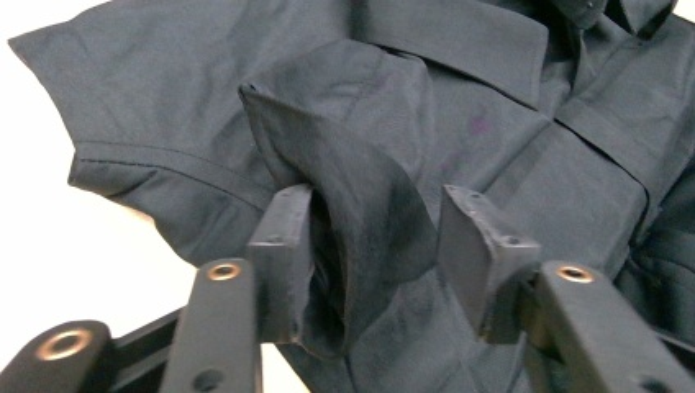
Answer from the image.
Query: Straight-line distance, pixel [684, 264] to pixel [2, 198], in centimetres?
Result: Estimated: 35.6 centimeters.
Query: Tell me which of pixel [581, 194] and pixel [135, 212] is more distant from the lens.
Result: Pixel [581, 194] is deeper.
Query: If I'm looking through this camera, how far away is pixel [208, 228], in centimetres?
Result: Approximately 13.8 centimeters.
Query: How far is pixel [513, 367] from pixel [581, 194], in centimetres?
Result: Roughly 11.4 centimeters in a straight line.
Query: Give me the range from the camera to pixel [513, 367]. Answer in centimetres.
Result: 14.6 centimeters from the camera.
